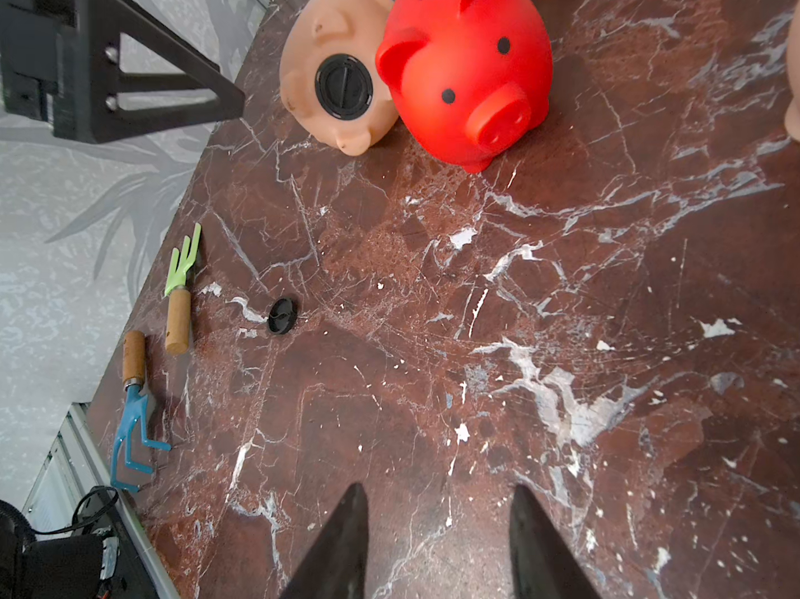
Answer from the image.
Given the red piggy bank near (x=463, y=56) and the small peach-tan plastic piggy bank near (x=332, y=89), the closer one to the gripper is the red piggy bank.
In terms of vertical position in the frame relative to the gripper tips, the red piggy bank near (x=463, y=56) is further up.
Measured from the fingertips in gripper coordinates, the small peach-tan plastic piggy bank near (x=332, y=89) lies 8.3 cm left, 8.3 cm up and 26.7 cm forward.
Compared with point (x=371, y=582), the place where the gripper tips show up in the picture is higher.
